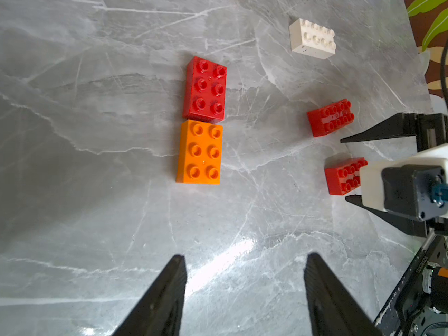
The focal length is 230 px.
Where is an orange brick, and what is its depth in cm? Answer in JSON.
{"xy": [201, 135], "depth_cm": 19.0}
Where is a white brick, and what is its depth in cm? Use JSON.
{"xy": [312, 37], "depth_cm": 29.2}
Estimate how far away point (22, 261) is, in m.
0.140
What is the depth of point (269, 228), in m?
0.243
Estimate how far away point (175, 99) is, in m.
0.205
